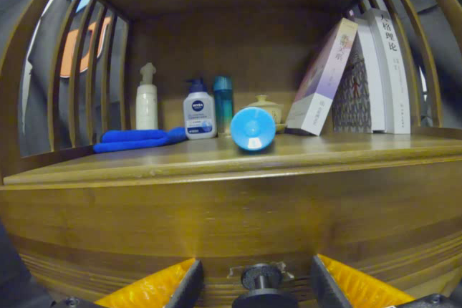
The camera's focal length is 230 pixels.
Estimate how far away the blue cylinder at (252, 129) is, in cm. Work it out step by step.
Actual size ≈ 3.1 cm
Edge pixels: (230, 129), (276, 129)
Size in pixels = 276 - 230 = 46 px
Depth = focal length × actual size / size in pixels = 230 × 3.1 / 46 = 15.5 cm
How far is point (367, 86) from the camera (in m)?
0.31
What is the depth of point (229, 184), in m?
0.13
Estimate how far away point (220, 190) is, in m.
0.13
